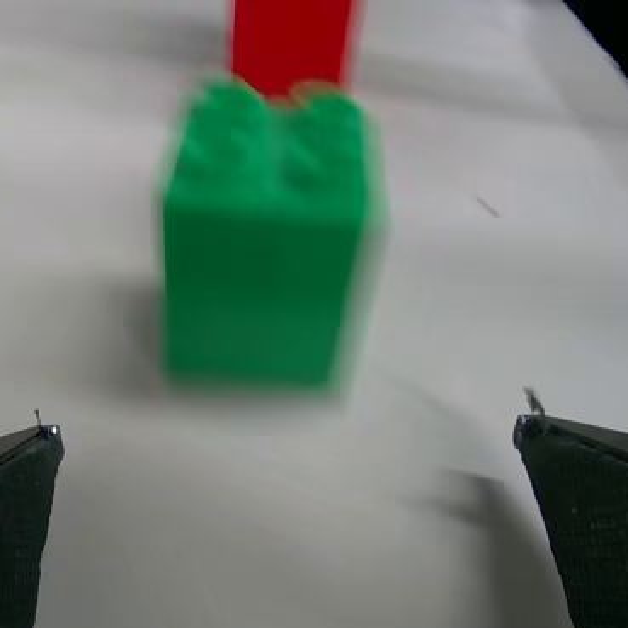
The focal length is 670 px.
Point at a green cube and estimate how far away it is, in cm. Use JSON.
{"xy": [269, 256], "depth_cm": 9.2}
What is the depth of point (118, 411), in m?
0.106
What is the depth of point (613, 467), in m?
0.077
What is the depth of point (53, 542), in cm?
9.1
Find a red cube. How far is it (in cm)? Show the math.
Location: (295, 39)
Opposite edges: (228, 49), (351, 49)
Size in the image = 351 - 228 = 123 px
Real size ~ 2.9 cm
Distance = focal length * real size / size in the image = 670 * 2.9 / 123 = 15.8 cm
